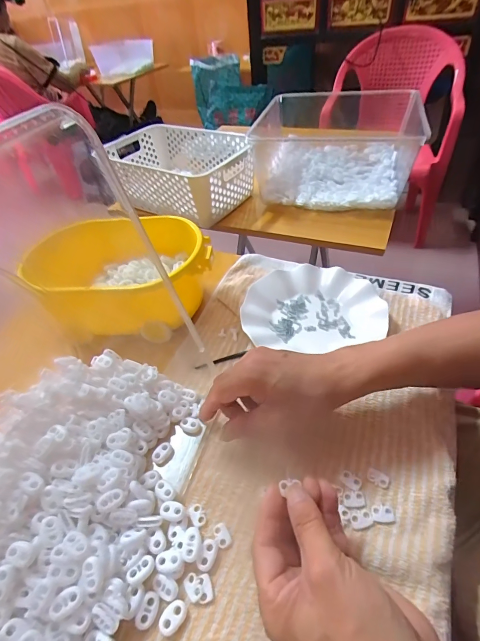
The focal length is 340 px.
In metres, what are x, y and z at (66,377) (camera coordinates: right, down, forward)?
(-0.174, 0.057, 0.341)

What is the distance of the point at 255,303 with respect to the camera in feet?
1.55

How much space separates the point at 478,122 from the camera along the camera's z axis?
1173 mm

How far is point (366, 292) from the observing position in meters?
0.47

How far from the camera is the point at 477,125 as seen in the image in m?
1.18

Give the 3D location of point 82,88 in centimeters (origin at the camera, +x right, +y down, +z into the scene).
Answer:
(-97.4, -144.0, 210.8)

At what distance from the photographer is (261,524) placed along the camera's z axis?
0.25 m

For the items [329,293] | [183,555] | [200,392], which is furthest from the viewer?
[329,293]

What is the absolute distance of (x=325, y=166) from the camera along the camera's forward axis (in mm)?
793

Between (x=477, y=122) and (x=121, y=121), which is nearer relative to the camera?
(x=477, y=122)

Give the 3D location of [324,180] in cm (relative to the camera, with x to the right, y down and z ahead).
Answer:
(18.6, -30.7, 74.7)

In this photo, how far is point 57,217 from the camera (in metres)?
2.15

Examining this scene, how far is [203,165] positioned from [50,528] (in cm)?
74.9

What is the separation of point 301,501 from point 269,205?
22.54 inches

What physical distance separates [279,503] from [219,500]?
3.11 inches

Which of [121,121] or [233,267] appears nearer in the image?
[233,267]

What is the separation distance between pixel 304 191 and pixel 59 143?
1.79 meters

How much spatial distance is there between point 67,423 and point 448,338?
0.37 meters

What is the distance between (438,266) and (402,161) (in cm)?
80.2

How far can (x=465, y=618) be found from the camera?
0.955 ft

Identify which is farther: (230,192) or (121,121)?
(121,121)

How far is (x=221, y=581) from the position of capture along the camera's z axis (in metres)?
0.27

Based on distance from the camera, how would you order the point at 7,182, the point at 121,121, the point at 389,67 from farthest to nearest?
the point at 121,121 > the point at 7,182 > the point at 389,67
